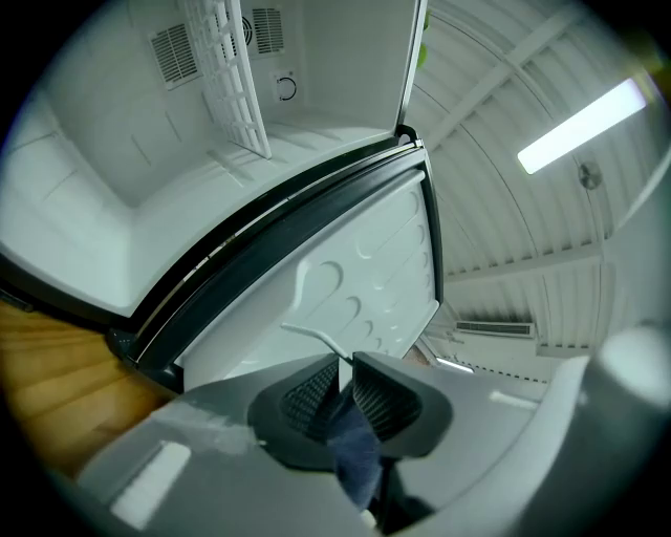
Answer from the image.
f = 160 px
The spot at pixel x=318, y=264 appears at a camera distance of 6.4 inches.
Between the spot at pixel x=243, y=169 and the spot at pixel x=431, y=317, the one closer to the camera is the spot at pixel x=243, y=169.
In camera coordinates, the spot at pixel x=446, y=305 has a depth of 111.3 inches.
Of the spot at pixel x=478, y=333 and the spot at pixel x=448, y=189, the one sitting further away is the spot at pixel x=478, y=333.
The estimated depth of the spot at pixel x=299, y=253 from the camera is 5.2 inches.
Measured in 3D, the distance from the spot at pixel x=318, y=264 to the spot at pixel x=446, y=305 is 136.9 inches.
